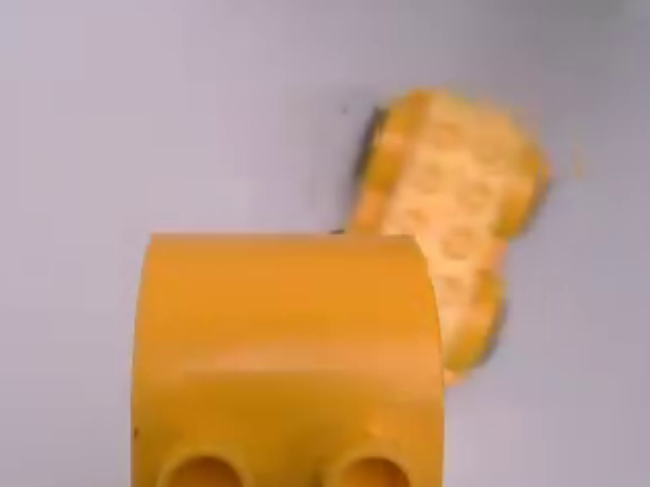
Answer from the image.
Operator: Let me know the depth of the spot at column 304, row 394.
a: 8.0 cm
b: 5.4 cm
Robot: a
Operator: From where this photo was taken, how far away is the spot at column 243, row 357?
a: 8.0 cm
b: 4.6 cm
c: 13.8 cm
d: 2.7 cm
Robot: a
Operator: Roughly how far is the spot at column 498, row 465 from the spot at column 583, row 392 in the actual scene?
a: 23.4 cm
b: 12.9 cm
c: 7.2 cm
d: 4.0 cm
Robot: d
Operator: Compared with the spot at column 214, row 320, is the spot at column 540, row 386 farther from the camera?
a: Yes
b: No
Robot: a
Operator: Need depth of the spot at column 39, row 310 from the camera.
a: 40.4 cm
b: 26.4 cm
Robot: b
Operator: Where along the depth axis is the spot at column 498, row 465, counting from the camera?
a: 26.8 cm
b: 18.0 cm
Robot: a
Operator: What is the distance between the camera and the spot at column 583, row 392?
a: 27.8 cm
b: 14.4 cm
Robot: a
